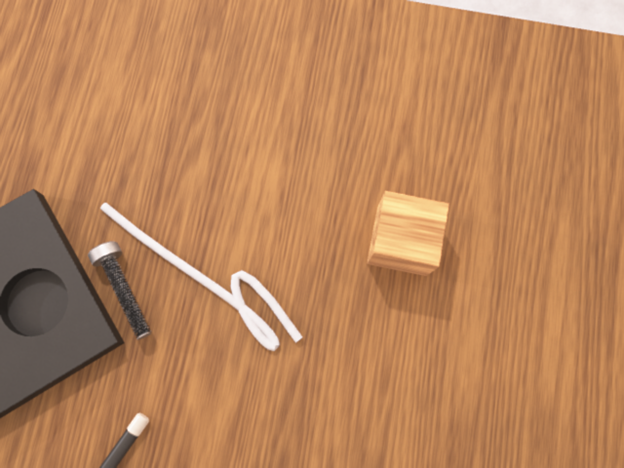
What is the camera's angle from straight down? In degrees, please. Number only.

12

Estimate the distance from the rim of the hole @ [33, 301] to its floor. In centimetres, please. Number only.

1.2

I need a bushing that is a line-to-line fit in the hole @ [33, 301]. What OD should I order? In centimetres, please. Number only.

4.9

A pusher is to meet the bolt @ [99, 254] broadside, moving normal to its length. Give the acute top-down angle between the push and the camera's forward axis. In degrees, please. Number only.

61

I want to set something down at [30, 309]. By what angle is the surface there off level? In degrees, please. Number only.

0

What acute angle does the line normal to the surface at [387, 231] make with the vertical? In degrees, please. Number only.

0

